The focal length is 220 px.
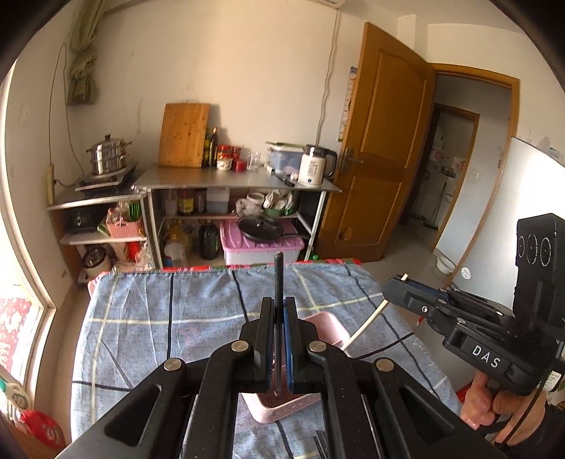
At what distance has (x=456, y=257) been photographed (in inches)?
81.39

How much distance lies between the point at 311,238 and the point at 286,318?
1.382m

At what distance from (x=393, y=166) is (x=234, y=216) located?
1.258 m

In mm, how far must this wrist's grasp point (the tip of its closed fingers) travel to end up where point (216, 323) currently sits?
336

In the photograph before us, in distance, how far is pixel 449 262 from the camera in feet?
6.829

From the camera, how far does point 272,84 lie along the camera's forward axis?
1183 millimetres

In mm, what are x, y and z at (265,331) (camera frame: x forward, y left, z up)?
(89, 6, -37)

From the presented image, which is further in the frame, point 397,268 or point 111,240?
point 397,268

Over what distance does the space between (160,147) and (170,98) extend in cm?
34.4

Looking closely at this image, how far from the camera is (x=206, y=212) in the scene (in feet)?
4.756

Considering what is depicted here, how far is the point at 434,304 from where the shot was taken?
0.118 meters

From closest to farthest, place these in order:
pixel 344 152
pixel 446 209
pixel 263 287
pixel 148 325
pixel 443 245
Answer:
pixel 148 325 < pixel 263 287 < pixel 344 152 < pixel 443 245 < pixel 446 209

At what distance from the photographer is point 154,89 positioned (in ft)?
3.145

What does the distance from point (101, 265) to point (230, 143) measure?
1.217m

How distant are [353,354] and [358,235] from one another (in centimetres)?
146.0

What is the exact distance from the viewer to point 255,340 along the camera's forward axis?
8.6cm

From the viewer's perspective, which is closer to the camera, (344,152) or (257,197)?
(344,152)

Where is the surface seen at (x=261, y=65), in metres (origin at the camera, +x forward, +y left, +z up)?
(1.079, 0.127, 1.229)

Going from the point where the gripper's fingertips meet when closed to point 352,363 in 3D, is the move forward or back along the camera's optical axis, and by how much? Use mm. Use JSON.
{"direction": "back", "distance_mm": 57}

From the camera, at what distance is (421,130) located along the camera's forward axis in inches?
50.45

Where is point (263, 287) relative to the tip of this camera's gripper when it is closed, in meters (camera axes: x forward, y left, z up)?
(0.390, 0.038, -0.064)

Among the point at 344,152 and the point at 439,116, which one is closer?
the point at 344,152

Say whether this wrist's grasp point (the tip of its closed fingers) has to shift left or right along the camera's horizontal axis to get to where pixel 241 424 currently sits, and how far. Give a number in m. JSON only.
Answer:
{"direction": "left", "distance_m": 0.060}

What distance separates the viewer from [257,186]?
1.123 meters

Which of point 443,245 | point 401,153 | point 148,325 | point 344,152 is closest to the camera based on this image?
point 148,325

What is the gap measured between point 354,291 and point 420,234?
10.052 feet

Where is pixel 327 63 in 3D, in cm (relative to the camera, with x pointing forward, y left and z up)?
(115.3, -35.4, 136.8)
